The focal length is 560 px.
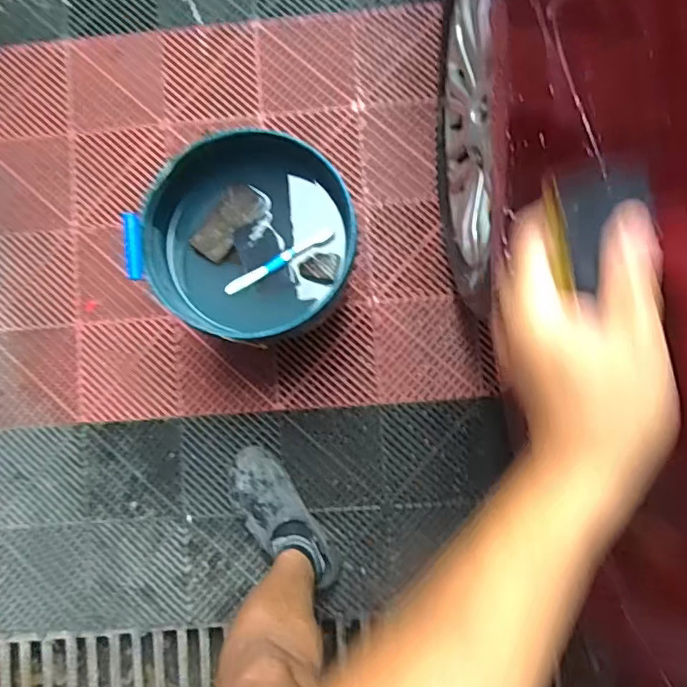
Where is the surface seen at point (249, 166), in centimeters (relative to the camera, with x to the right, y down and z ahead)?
(-14.3, -27.0, 85.9)

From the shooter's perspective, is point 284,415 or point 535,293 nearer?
point 535,293

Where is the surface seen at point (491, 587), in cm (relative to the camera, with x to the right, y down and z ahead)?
(7.3, 12.1, 27.8)

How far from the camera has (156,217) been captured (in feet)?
2.728

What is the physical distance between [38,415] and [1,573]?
13.50 inches

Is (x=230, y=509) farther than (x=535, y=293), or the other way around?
(x=230, y=509)

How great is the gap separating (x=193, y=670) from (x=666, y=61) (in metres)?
1.273

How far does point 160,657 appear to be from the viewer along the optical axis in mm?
1153

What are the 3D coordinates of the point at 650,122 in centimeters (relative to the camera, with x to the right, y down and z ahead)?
(15.8, -11.4, 29.0)

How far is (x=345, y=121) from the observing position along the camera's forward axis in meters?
1.164

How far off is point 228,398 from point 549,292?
0.918 meters

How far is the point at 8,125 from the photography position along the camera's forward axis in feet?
3.999

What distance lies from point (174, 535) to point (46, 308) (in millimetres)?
542

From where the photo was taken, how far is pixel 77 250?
118.2 cm

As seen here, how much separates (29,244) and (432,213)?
2.809 feet

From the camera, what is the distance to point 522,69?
0.416 m

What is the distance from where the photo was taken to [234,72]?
1.184 meters

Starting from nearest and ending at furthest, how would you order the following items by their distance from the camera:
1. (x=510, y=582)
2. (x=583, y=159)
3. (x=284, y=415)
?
(x=510, y=582) → (x=583, y=159) → (x=284, y=415)

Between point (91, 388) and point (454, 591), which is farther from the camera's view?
point (91, 388)

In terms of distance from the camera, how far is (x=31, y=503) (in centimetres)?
115.9

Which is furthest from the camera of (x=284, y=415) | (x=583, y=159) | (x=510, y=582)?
(x=284, y=415)

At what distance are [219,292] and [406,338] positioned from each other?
399 millimetres

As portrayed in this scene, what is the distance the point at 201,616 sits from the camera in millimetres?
1125
